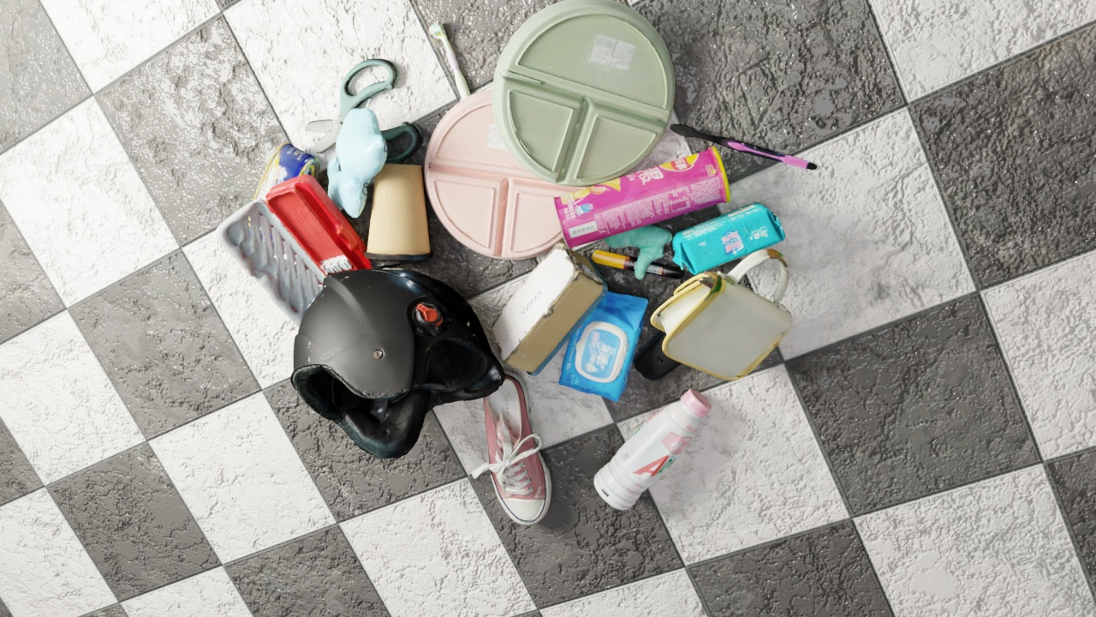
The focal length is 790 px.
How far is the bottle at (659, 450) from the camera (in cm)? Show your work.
Edge pixels: (702, 394), (603, 500)
Real span ≈ 20.2 cm
Span in the image = √((702 − 603)² + (500 − 394)²) = 145 px
Distance = focal length × real span / span in the image = 790 × 20.2 / 145 = 110.1 cm
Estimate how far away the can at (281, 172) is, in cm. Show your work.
Edge pixels: (253, 196), (320, 164)
Real span ≈ 10.4 cm
Span in the image = √((320 − 253)² + (196 − 164)²) = 74 px
Distance = focal length × real span / span in the image = 790 × 10.4 / 74 = 111.0 cm
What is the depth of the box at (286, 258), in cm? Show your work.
Edge pixels: (224, 221), (300, 321)
Real span ≈ 17.2 cm
Span in the image = √((300 − 224)² + (321 − 221)²) = 126 px
Distance = focal length × real span / span in the image = 790 × 17.2 / 126 = 107.8 cm
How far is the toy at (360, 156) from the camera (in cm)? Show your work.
Edge pixels: (374, 113), (340, 209)
Real span ≈ 13.4 cm
Span in the image = √((374 − 340)² + (209 − 113)²) = 102 px
Distance = focal length × real span / span in the image = 790 × 13.4 / 102 = 103.8 cm
